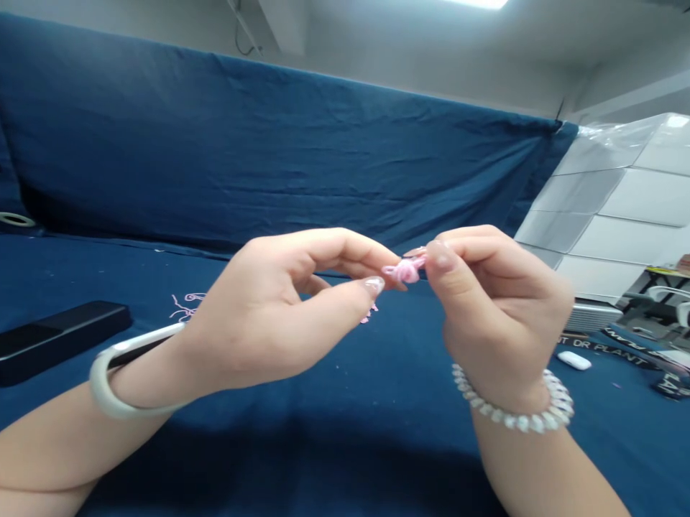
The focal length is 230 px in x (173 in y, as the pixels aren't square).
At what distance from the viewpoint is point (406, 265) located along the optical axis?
0.109 m

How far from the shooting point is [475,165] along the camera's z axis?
61.3cm

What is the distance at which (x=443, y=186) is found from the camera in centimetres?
64.5

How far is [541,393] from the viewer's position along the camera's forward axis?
0.117m

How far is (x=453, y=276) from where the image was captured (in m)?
0.102

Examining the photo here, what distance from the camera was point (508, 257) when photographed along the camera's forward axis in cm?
10.1

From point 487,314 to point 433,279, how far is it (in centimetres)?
2.9

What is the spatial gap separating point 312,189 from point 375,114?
11.13 inches

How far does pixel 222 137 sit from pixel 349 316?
72.1 cm

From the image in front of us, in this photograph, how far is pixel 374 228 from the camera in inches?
27.43

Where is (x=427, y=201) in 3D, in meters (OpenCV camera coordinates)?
(0.246, -0.227, 0.666)

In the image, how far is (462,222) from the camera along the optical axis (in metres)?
0.695

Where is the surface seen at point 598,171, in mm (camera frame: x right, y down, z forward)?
(579, -265, 502)

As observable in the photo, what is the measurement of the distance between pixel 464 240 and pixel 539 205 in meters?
0.763

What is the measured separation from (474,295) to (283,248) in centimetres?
8.7

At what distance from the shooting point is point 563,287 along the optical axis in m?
0.096

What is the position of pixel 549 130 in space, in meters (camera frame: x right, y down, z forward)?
(0.516, -0.429, 0.557)

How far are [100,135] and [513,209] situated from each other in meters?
1.183
